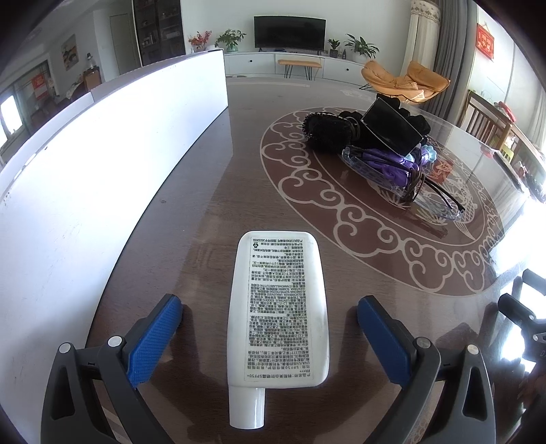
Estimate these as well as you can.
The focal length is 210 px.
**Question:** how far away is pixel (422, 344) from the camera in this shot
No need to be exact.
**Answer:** 6 cm.

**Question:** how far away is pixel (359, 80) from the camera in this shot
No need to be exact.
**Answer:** 190 cm.

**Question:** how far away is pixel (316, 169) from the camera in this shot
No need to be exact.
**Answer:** 19 cm.

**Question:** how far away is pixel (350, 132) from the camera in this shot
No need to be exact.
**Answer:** 18 cm.

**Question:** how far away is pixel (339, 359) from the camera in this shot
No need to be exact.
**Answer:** 10 cm.

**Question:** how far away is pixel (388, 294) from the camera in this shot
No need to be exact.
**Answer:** 12 cm.

